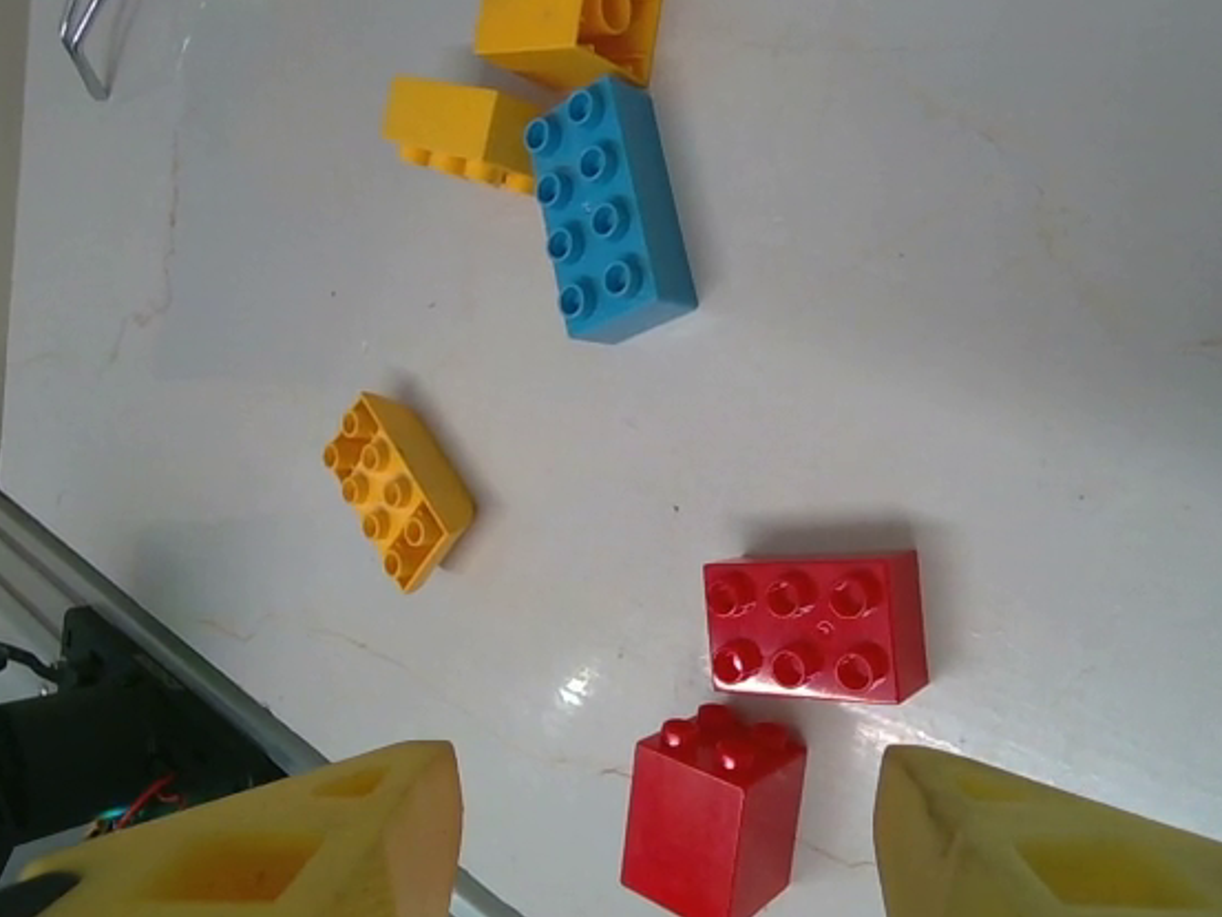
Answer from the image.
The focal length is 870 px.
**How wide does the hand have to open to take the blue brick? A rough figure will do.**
About 35 millimeters

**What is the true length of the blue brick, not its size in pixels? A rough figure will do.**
About 66 millimeters

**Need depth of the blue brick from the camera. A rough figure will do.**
About 230 millimeters

